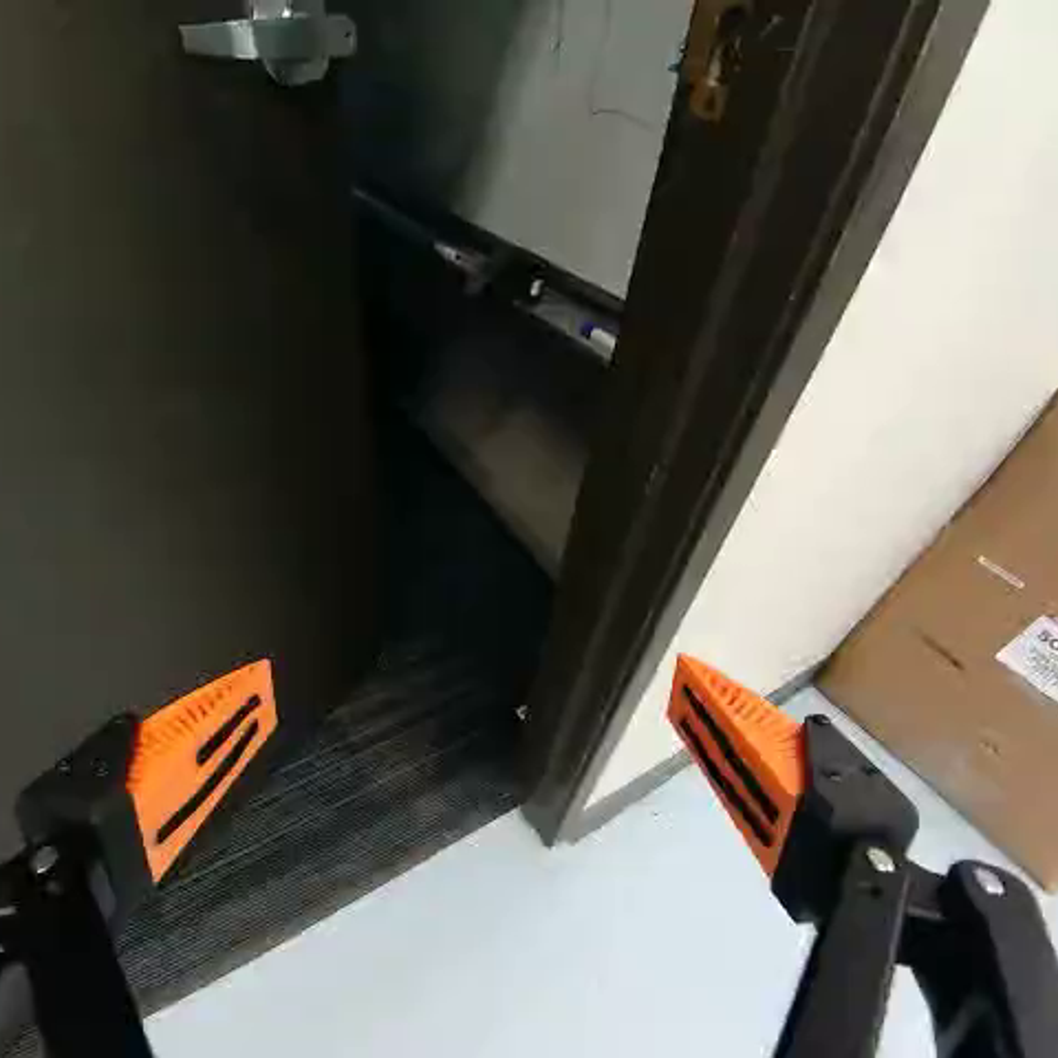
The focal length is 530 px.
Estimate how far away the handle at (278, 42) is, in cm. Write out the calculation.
True size ≈ 13.9 cm
Edges: (181, 42), (355, 42)
Apparent size = 355 − 181 = 174 px
Distance from the camera = focal length × true size ÷ apparent size = 530 × 13.9 ÷ 174 = 42.3 cm
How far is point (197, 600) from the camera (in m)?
0.651
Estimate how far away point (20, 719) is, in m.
0.528
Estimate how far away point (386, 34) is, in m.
1.126
